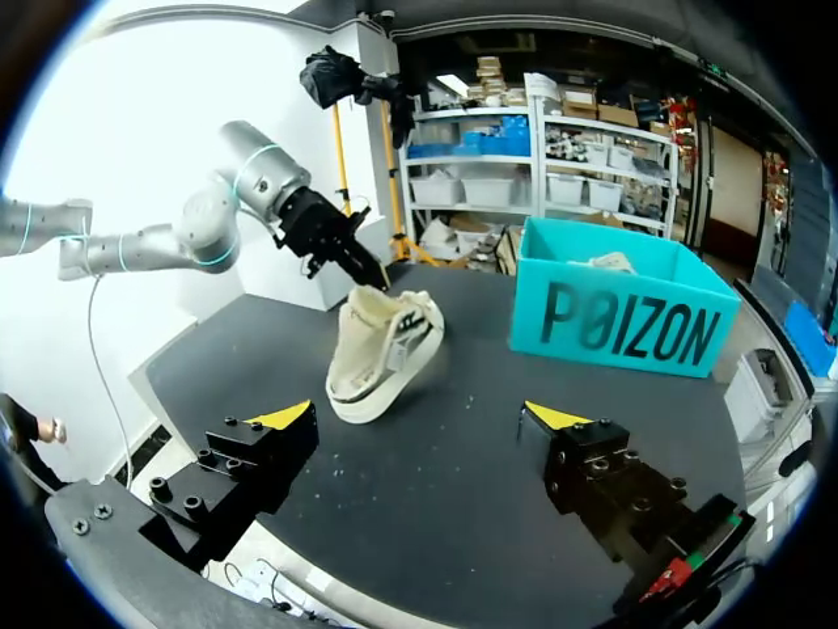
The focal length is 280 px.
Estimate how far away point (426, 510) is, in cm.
22.4
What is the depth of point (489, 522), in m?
0.204
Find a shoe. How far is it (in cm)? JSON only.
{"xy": [388, 337], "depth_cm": 35.2}
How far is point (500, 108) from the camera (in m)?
1.671
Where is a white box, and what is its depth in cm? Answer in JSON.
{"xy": [566, 186], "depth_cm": 175.6}
